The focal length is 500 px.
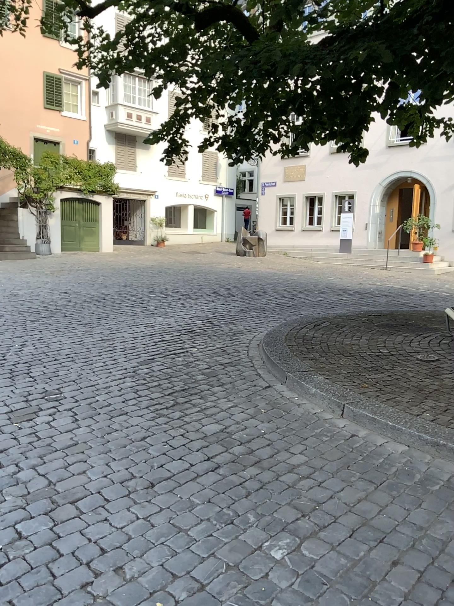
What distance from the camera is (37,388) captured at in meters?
4.29

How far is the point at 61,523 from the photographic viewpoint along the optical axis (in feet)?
7.93

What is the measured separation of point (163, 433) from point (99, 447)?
1.47 feet

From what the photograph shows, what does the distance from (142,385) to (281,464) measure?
1.77 metres

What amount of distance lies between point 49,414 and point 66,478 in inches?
39.7

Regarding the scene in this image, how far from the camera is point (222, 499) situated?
263 centimetres

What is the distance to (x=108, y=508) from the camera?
2.53 metres

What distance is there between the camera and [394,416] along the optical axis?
3547mm

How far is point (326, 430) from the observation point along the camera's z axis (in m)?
3.49

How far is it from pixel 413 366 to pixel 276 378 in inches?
51.9

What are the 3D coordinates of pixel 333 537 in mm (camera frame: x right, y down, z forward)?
(488, 1091, 2322)

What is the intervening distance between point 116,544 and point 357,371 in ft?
9.47

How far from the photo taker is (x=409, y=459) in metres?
3.06

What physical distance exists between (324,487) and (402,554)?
1.94ft

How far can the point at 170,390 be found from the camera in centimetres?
431

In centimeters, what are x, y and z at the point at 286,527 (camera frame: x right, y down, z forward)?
(28, 108, 239)

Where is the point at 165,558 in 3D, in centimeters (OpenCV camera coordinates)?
(-27, 111, 217)

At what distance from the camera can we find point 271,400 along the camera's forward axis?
412cm
